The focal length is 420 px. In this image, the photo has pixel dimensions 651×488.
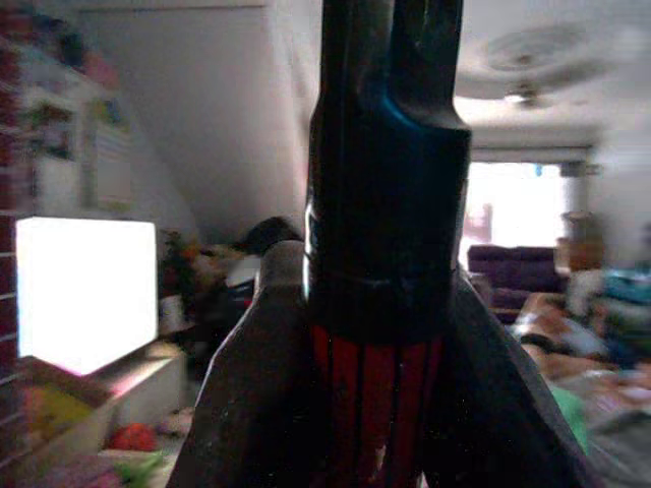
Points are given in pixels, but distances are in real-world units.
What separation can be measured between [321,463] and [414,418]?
0.051 feet

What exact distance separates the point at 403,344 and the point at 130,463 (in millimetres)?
1112

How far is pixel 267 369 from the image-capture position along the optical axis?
0.187ft

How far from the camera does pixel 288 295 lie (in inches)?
2.63

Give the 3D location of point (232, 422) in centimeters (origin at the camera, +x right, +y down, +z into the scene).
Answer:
(-1.2, 2.3, 5.3)

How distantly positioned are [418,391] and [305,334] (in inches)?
0.72

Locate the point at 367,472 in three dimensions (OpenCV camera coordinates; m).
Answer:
(0.006, 0.034, 0.063)

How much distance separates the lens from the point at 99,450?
3.018 ft

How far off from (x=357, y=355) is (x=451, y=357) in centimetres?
1.4

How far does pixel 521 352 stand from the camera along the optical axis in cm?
6.6

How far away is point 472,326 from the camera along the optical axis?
0.202 ft

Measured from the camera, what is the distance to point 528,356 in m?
0.069

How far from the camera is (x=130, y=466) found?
938 mm

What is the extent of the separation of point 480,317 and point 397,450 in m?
0.024

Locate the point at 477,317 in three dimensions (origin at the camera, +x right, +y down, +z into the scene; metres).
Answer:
(0.023, 0.011, 0.063)

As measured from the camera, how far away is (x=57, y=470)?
2.647ft

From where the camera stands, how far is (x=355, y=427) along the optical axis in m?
0.061
